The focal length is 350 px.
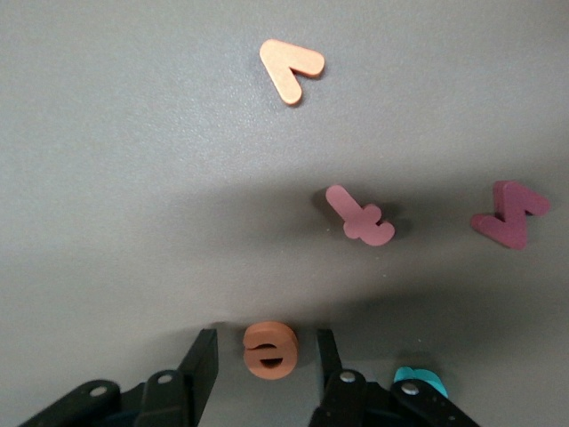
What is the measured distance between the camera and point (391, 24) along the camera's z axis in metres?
0.14

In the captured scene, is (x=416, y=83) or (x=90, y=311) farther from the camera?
(x=90, y=311)

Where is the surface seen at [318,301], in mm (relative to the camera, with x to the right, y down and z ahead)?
(14, 39, 159)

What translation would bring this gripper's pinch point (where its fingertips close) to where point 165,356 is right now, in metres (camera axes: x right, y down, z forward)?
(-0.048, 0.005, 0.001)

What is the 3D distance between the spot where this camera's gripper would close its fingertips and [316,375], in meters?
0.03

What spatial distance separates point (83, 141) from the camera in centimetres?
15.0

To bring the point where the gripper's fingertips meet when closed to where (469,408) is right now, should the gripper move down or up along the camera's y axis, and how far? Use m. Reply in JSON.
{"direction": "down", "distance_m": 0.031}

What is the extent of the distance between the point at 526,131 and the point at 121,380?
21.8 centimetres

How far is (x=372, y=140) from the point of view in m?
0.15

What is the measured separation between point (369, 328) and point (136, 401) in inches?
3.96

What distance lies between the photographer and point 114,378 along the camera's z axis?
168 mm

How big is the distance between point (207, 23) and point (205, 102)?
0.03 meters

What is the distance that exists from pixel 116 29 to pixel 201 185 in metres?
0.07

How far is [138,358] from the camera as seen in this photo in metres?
0.17

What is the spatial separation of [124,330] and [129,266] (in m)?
0.03

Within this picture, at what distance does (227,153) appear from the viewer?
0.15 meters

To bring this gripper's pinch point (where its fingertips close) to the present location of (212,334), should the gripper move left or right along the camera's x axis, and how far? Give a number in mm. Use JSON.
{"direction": "left", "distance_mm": 24}

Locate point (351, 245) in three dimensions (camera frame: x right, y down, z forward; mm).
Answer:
(29, 12, 154)

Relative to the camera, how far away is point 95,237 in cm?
15.7

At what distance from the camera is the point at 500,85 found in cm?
14.1

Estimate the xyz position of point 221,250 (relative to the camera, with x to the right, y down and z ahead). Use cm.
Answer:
(-3.0, 1.5, 15.6)

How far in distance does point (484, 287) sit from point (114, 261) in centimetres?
17.0

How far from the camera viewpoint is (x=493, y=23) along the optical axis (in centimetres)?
13.7
